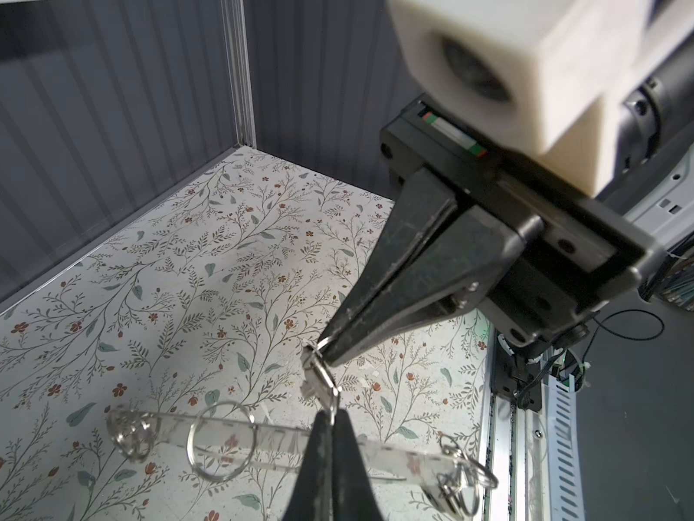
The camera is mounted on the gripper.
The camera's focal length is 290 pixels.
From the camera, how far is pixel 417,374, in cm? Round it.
It's roughly 46 cm from the lens.
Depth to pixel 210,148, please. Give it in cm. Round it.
About 76 cm from the camera.
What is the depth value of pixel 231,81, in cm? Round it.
The depth is 74 cm.
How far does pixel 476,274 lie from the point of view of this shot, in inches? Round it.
Approximately 4 in.
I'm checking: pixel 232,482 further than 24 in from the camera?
no
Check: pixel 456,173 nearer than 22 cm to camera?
yes
